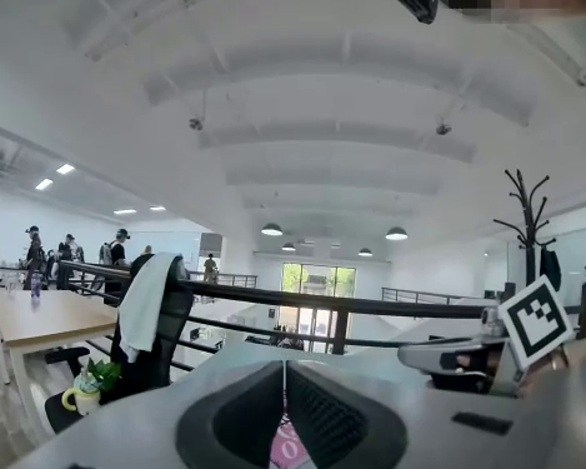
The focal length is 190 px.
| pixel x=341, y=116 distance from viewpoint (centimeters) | 293.3 |
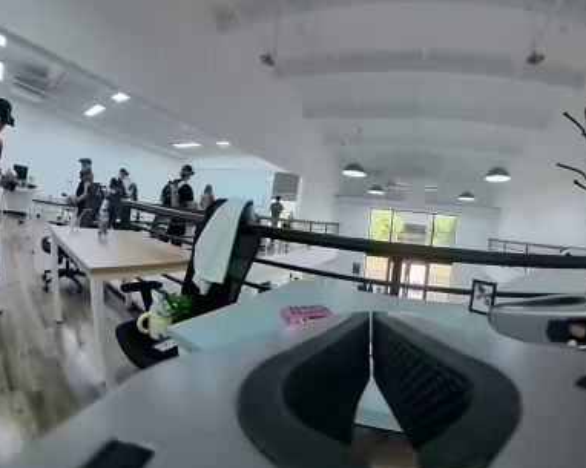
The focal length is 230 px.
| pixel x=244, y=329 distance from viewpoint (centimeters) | 73.9 |
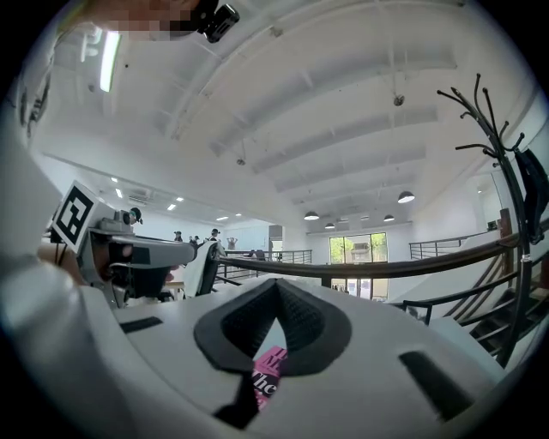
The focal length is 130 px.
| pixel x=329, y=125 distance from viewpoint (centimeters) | 249.6 |
